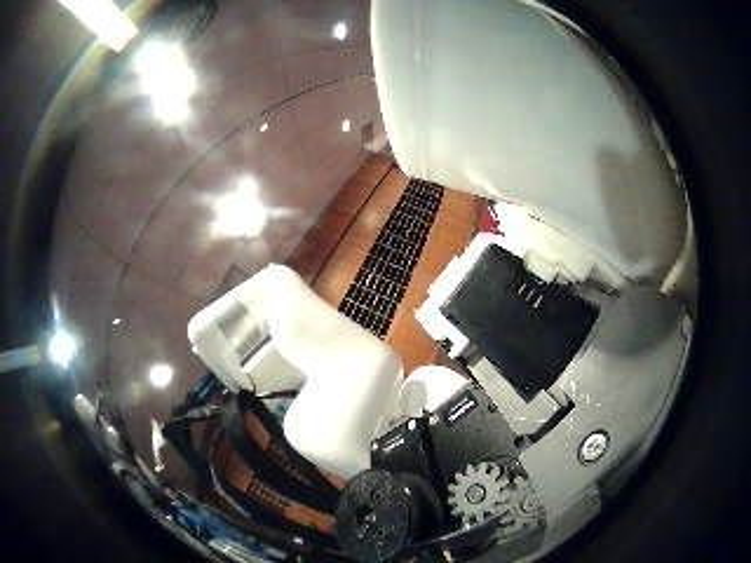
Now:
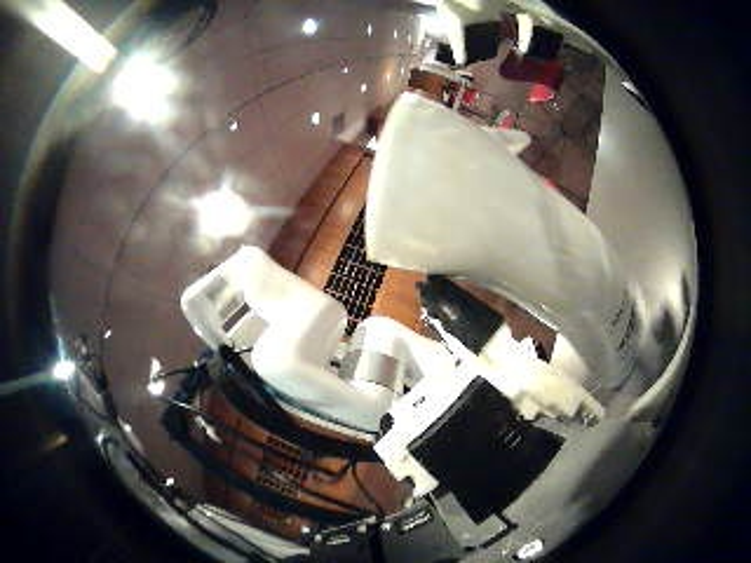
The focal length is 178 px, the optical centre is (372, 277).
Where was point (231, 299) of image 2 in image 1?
[251, 331]
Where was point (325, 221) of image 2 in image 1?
[350, 230]
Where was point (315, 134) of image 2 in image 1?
[344, 142]
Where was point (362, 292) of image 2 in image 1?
[383, 303]
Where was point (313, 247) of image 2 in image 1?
[336, 256]
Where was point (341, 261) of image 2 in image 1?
[363, 271]
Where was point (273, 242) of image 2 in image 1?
[296, 247]
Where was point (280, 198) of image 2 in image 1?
[306, 203]
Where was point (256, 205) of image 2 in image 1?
[282, 208]
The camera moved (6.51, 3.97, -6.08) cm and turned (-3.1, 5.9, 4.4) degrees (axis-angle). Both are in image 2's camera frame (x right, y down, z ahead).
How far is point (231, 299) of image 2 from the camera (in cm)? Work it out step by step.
Match in image 1: (251, 331)
Lens distortion: too large to triangulate
Depth by eye ≈ 25.4 cm
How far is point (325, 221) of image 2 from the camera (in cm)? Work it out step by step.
Match in image 1: (350, 230)
Lens distortion: small
Without the rotation = (350, 230) rotated by (3.1, -5.9, -4.4) degrees = (327, 221)
Shift in x = 327 − 325 = 2 px, too small to triangulate
Depth by eye ≈ 324.8 cm
